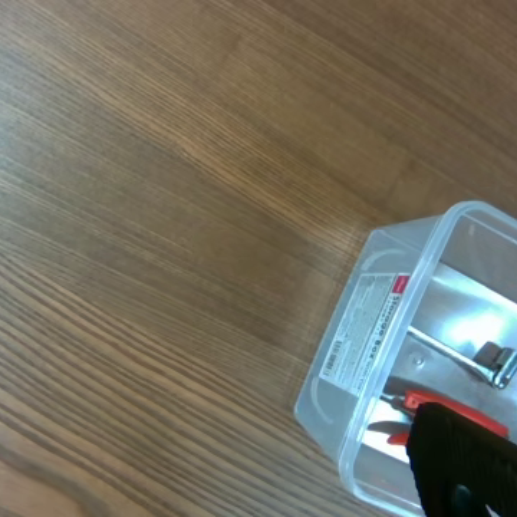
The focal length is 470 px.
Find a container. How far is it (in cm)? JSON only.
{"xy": [461, 279], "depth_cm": 37.6}
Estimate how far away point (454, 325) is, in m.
0.376
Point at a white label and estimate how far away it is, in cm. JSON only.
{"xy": [375, 299], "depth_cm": 30.1}
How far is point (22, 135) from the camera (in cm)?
31.2
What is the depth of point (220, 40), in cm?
33.7
